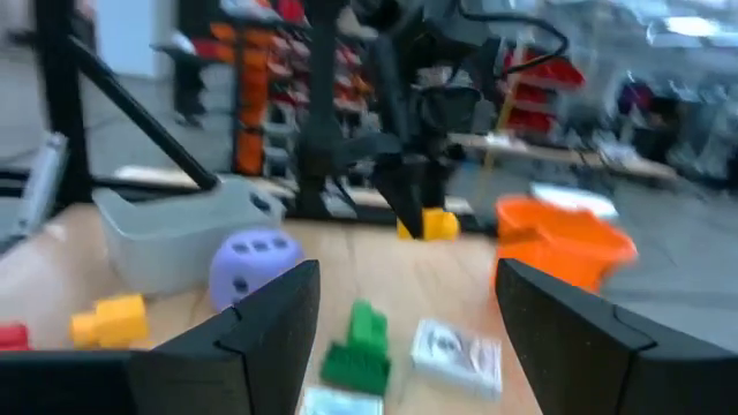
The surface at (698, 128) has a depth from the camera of 4589 mm.
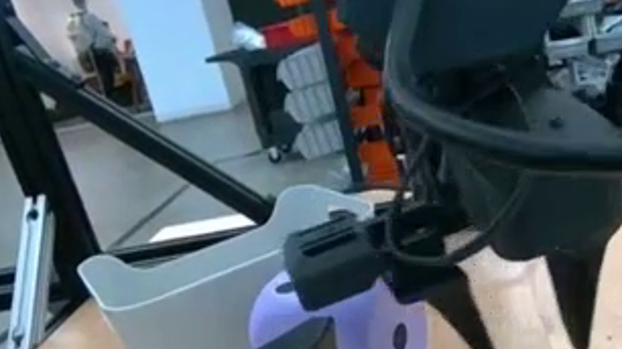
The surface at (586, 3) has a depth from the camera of 1955 mm.
